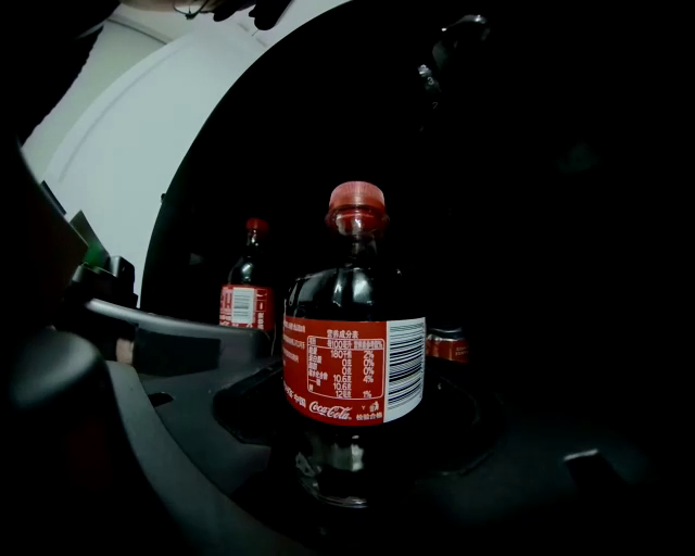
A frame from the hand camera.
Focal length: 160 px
Q: I'd like the distance from the camera to the cola bottle at (354, 370). (in mm) Format: JSON
A: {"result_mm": 52}
Q: When you look at this photo, can you tell me which of the two, pixel (353, 354) or pixel (447, 341), is positioned farther away from the camera that took it? Format: JSON
A: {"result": "pixel (447, 341)"}
Q: Going by depth from the camera, is pixel (248, 260) the nearer one relative to pixel (462, 352)? Format: JSON
A: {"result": false}
Q: Tell me if pixel (358, 215) is beyond 47mm from the camera. Format: JSON
A: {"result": true}
Q: Next, the distance between the cola bottle at (354, 370) and pixel (358, 215). (in mm) Format: JSON
A: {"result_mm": 71}
Q: Is it more than 200mm from the camera to pixel (247, 276)? Format: JSON
A: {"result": false}
Q: Tell me the distance between the camera and pixel (254, 317). (in mm) Format: JSON
A: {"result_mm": 148}
Q: If you measured straight from pixel (353, 354) to pixel (254, 317) with a ruler, what would you get? (in mm) Format: JSON
A: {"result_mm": 136}
